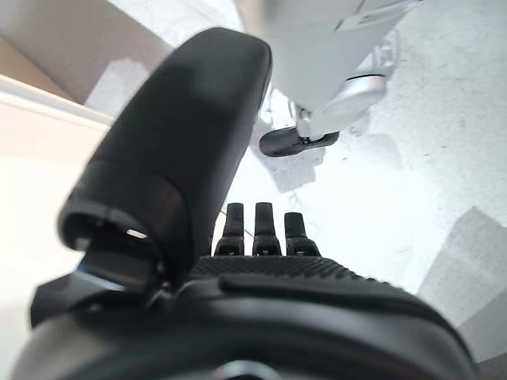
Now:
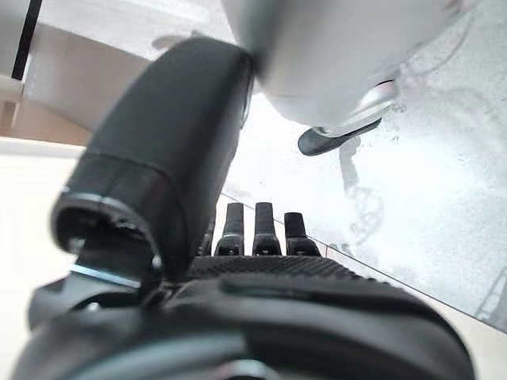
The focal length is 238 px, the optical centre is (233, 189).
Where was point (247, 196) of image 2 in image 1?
hidden
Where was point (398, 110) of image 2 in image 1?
[354, 133]
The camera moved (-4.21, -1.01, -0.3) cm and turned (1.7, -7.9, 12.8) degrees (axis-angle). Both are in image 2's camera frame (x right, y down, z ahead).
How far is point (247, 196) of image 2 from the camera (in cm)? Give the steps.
In image 1: hidden, so can't triangulate
Depth ~ 60.9 cm
